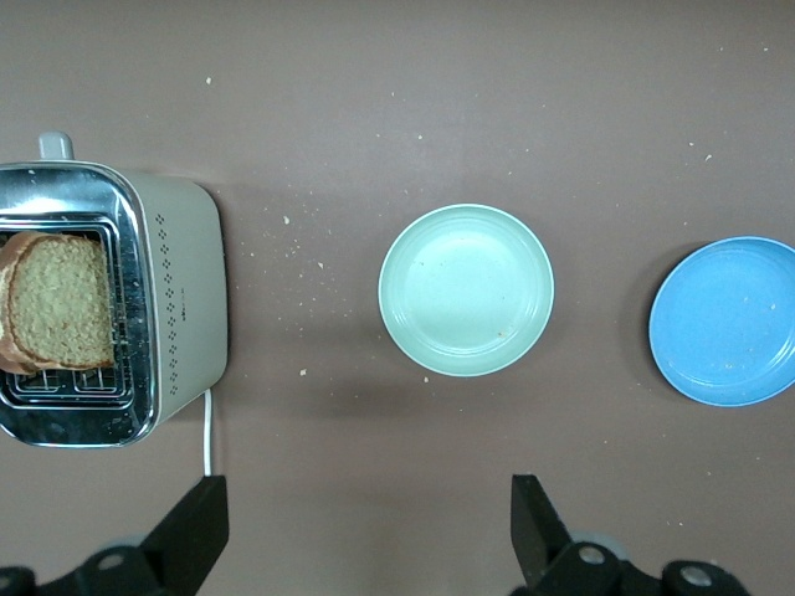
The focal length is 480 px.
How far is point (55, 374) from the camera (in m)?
0.41
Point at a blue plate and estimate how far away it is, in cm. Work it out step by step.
Pixel: (733, 320)
Edges: (721, 240), (721, 406)
Apparent size = 406 - 240 = 166 px
Physical size: about 19.4 cm
Depth = focal length * physical size / apparent size = 480 * 19.4 / 166 = 56.1 cm
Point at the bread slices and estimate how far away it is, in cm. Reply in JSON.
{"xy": [61, 317], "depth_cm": 37.3}
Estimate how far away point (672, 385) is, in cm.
55.3
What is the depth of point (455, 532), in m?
0.62
